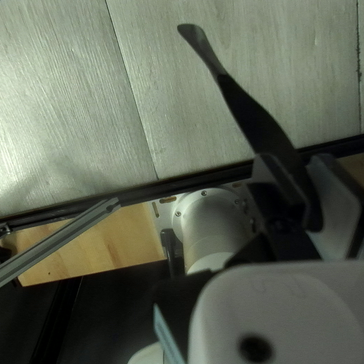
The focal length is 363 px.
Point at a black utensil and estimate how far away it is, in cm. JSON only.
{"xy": [248, 116], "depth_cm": 18.2}
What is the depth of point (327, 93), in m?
0.507
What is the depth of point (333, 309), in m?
0.072
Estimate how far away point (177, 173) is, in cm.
57.4
